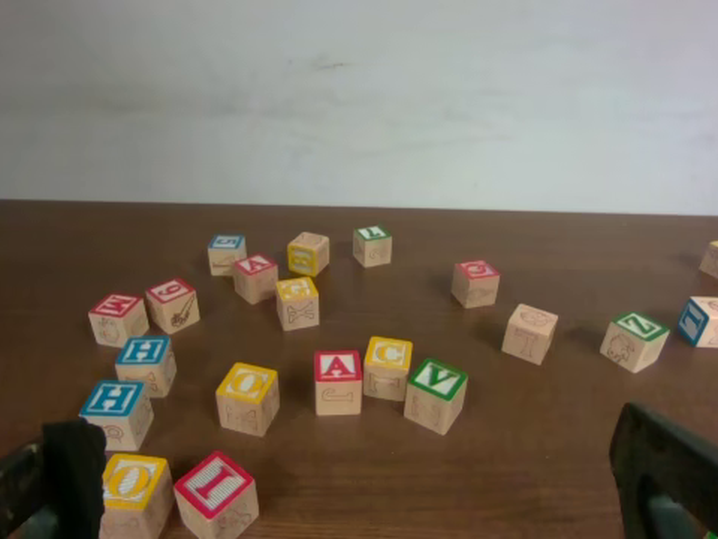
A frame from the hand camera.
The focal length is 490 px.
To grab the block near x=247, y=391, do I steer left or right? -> Left
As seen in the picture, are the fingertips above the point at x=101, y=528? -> Yes
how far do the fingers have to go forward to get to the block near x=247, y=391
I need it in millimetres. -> 165 mm
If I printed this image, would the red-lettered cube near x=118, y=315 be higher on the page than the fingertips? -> Yes
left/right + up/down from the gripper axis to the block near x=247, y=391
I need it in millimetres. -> Left: 58 mm and down: 126 mm
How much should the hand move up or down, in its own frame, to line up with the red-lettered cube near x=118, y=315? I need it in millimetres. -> Down: 118 mm
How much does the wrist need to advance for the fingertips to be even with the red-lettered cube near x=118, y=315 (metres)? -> 0.242 m
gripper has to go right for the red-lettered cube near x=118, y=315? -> No
